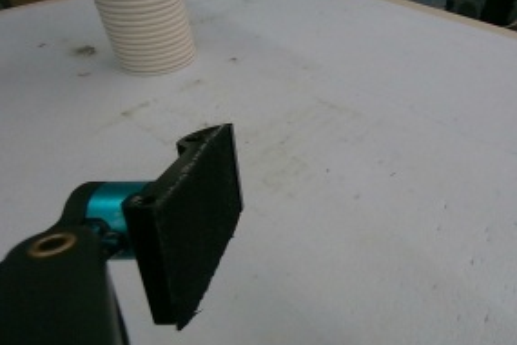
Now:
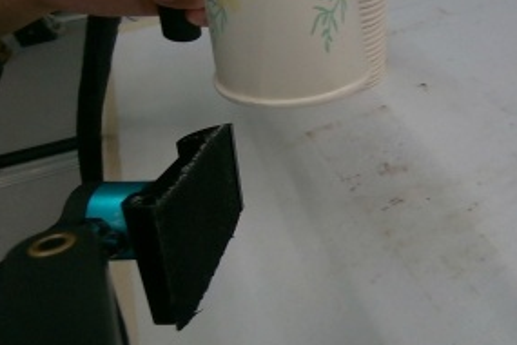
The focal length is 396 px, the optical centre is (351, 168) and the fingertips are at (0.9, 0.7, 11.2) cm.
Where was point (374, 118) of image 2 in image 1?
[191, 92]
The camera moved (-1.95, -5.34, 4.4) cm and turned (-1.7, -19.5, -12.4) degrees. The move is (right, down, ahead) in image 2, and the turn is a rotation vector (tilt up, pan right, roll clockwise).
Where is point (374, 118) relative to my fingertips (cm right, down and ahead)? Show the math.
Match in image 1: (191, 92)
Lens distortion: small
With the camera's turn undone = (191, 92) rotated by (1.7, 19.5, 12.4) degrees = (352, 68)
Parallax in y = 68 - 118 = -50 px
Pixels from centre = 68 - 168 = -100 px
Depth = (focal length * move down - pixels from centre * move ahead) / parallax = (396 * (-5.34) - (-100) * 4.4) / (-50) = (-2114.64 - (-440)) / (-50) = -1674.64 / (-50) = 33.5 cm
Right of the camera = (x - centre x) * depth / focal length = (374 - 351) * 33.5 / 396 = 1.9 cm
Down from the camera = (y - centre y) * depth / focal length = (118 - 168) * 33.5 / 396 = -4.2 cm
From the fingertips = (right, down, depth) - fingertips = (1.9, -4.2, 33.5) - (0.9, 0.7, 11.2) = (1.0, -4.9, 22.3) cm
Is that point where the fingertips would close? no
